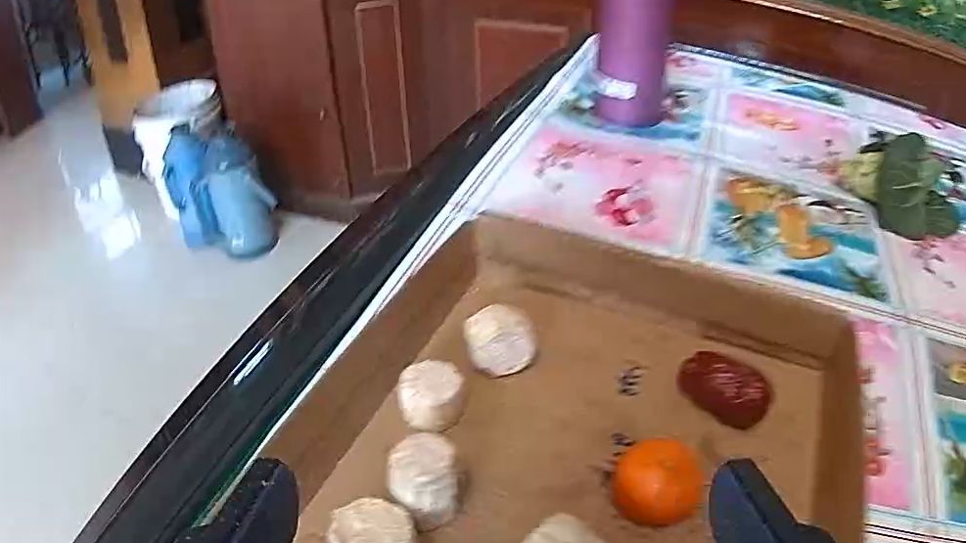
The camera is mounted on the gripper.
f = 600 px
Want the red date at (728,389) closer to the image centre? Push it from which side, left or right?
[A] right [B] left
Answer: [A] right
Ignoring the half of the frame that the red date is in, which half remains to look at, left or right?
[A] left [B] right
Answer: [A] left
